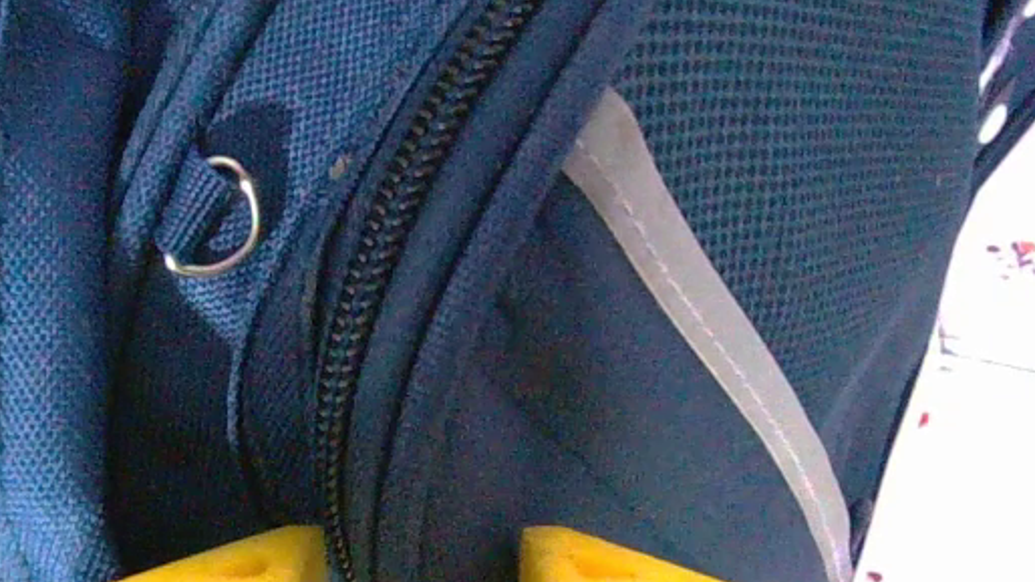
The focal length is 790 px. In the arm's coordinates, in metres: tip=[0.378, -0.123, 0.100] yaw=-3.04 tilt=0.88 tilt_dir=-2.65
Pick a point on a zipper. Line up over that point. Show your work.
Zipper: pixel (437, 123)
Where the gripper would land: (421, 516)
Offset right in the image ≈ 0.000 m
Offset up in the image ≈ 0.046 m
Image right, in the arm's axes = (cos(yaw), sin(yaw)) = (cos(-3.04), sin(-3.04)) = (-0.995, -0.101)
Image up, in the arm's axes = (-sin(yaw), cos(yaw)) = (0.101, -0.995)
Move = offset right * image right + offset up * image up = 0.000 * (-0.995, -0.101) + 0.046 * (0.101, -0.995) = (0.005, -0.046) m
New position = tip + move = (0.378, -0.123) + (0.005, -0.046) = (0.383, -0.169) m
Length of the move = sqrt(0.005^2 + (-0.046)^2) = 0.046 m
Lined up to begin with (within 0.02 m)? 0.046 >= 0.02, so no
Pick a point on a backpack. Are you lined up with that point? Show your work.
Backpack: pixel (433, 170)
Where the gripper would land: (421, 516)
Offset right in the image ≈ -0.001 m
Offset up in the image ≈ 0.041 m
Image right, in the arm's axes = (cos(yaw), sin(yaw)) = (cos(-3.04), sin(-3.04)) = (-0.995, -0.101)
Image up, in the arm's axes = (-sin(yaw), cos(yaw)) = (0.101, -0.995)
Move = offset right * image right + offset up * image up = -0.001 * (-0.995, -0.101) + 0.041 * (0.101, -0.995) = (0.005, -0.041) m
New position = tip + move = (0.378, -0.123) + (0.005, -0.041) = (0.383, -0.164) m
Length of the move = sqrt(0.005^2 + (-0.041)^2) = 0.041 m
Lined up (within 0.02 m)? 0.041 >= 0.02, so no
